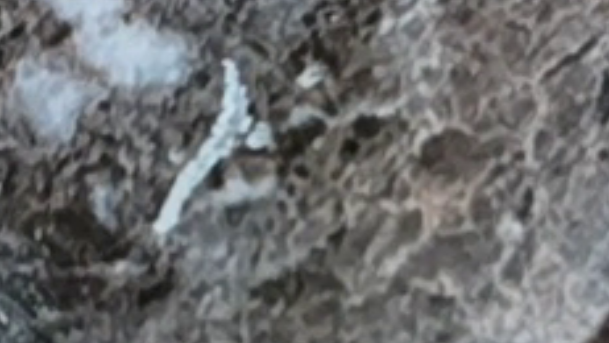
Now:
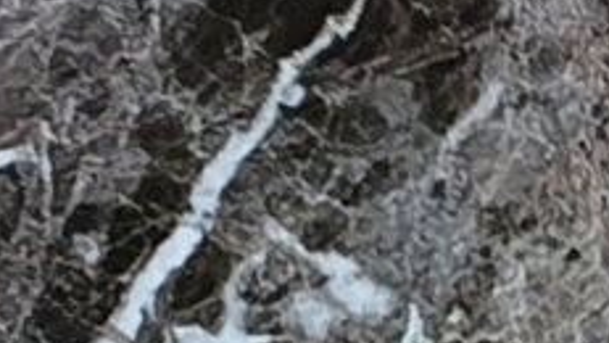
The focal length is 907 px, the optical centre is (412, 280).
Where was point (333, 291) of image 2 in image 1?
[81, 50]
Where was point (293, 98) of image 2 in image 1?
out of view
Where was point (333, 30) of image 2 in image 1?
out of view
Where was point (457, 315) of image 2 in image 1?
[313, 73]
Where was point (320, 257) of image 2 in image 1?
out of view
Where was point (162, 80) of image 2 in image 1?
out of view
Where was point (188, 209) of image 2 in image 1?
out of view
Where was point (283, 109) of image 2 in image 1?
out of view
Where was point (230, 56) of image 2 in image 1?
out of view
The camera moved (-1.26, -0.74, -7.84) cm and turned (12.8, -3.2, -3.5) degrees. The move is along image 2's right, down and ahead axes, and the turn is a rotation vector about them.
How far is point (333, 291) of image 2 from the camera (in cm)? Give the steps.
Match in image 1: (81, 50)
Lens distortion: too large to triangulate
Estimated depth ≈ 16.8 cm
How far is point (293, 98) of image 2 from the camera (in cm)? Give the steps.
Match in image 1: out of view, so can't triangulate
Estimated depth ≈ 17.1 cm
